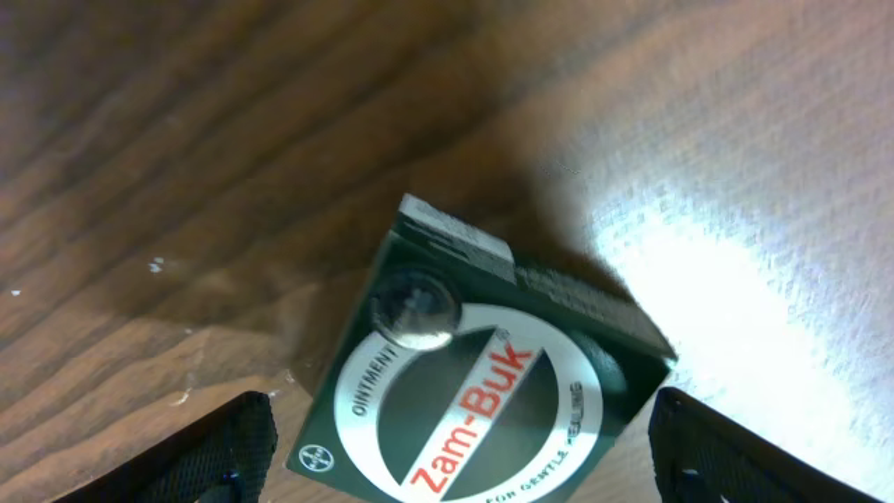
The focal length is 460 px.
The dark green box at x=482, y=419 is at a depth of 9cm.
